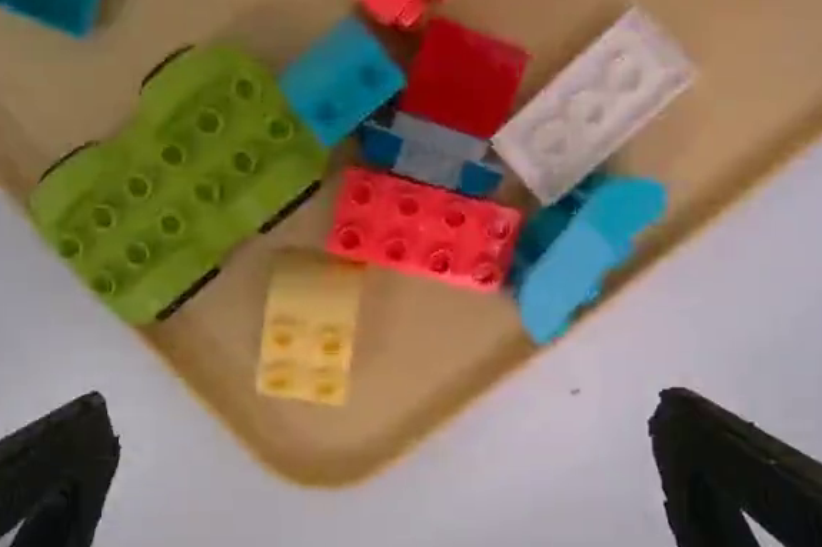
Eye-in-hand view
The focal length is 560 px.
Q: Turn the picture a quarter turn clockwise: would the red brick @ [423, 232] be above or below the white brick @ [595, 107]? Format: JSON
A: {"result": "above"}
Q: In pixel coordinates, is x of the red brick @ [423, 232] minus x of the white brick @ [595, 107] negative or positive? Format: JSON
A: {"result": "negative"}
